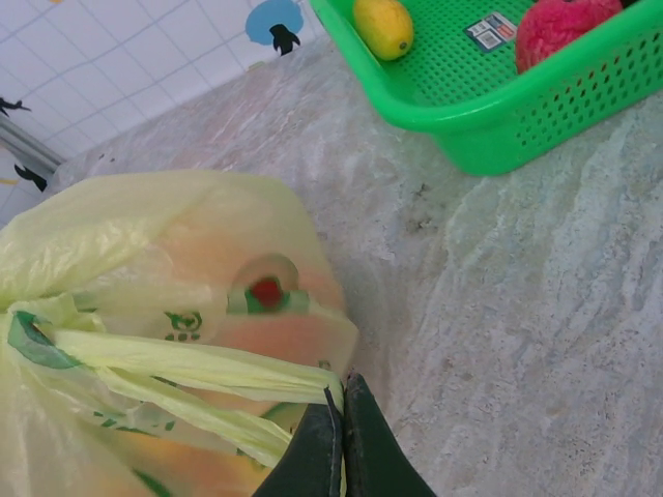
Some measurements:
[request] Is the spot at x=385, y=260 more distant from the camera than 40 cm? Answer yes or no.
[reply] no
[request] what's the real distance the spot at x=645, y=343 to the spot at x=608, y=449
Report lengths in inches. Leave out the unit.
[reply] 2.2
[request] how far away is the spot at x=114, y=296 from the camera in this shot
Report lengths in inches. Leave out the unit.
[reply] 6.4
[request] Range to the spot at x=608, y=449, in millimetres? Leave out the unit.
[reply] 187
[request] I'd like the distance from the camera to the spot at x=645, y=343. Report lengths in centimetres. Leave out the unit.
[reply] 20.2
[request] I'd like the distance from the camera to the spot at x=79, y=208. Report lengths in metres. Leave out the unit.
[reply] 0.178
